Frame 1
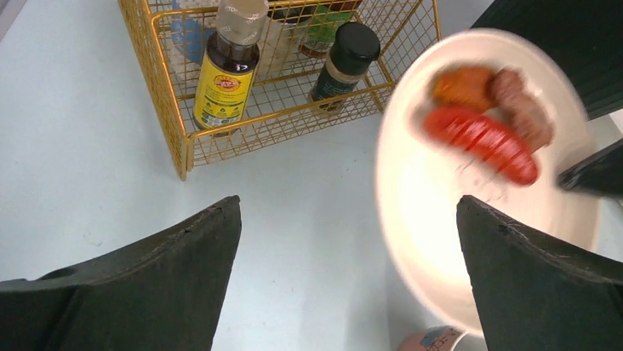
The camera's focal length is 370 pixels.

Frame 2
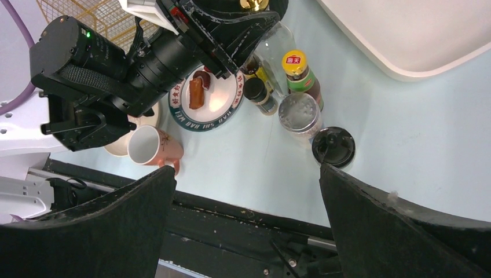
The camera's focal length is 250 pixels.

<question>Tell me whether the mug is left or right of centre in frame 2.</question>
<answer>left</answer>
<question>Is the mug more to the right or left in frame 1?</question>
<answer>right</answer>
